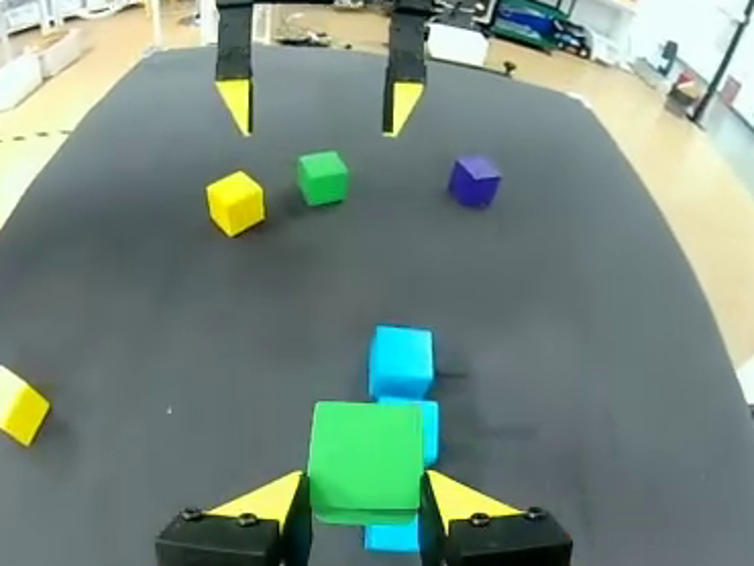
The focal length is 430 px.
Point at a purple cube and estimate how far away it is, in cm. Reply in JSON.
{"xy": [471, 180], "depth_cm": 33.5}
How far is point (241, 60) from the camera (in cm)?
20.8
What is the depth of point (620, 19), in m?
2.956
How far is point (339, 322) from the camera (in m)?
0.267
